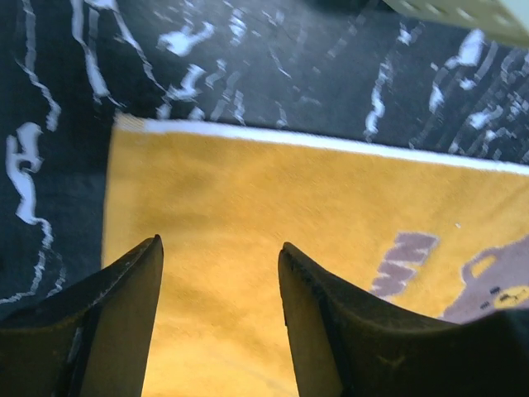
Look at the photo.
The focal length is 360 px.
Before grasping the towel at pixel 445,231, should you move the gripper right? Write 1 for yes and 0 for no. 1
Forward distance along the gripper's pointing direction, fingertips to the towel at pixel 445,231, in centimetres? Approximately 7.3 cm
